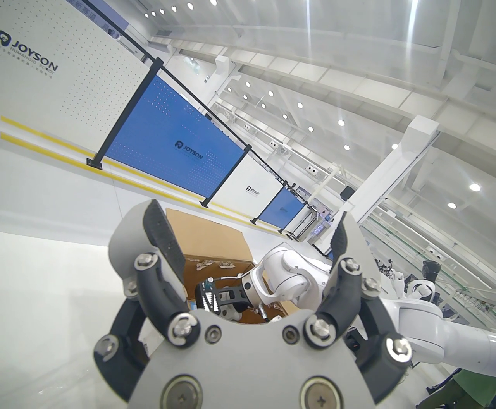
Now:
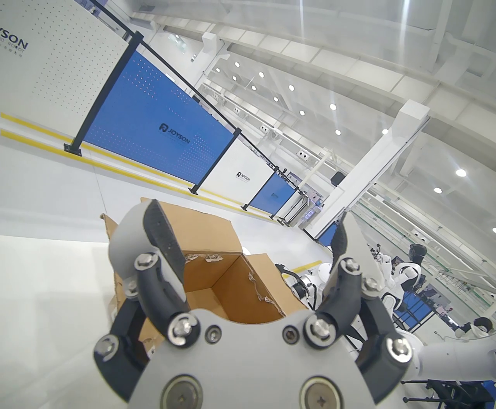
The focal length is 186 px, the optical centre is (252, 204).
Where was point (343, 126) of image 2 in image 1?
[351, 142]
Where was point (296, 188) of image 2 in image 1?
[305, 202]
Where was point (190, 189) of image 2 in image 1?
[201, 202]
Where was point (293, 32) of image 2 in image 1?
[301, 53]
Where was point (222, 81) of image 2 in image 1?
[233, 100]
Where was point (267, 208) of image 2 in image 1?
[276, 222]
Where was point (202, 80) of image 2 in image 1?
[215, 99]
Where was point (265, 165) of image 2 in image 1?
[274, 180]
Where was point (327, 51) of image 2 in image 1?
[335, 70]
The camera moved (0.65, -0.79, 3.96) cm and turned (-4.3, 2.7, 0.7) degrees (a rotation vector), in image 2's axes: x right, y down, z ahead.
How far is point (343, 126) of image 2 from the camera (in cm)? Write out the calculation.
Match in image 1: (351, 142)
Lens distortion: small
With the camera's turn undone = (351, 142) rotated by (4.3, -2.7, -0.7) degrees = (342, 127)
Shift in x = 342 - 343 = -1 px, too small to triangulate
Estimated depth ≈ 802.5 cm
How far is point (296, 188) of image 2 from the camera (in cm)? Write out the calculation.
Match in image 1: (305, 202)
Lens distortion: small
With the camera's turn undone = (305, 202) rotated by (4.3, -2.7, -0.7) degrees = (296, 188)
Shift in x = 296 - 296 = 0 px, too small to triangulate
Estimated depth ≈ 481.9 cm
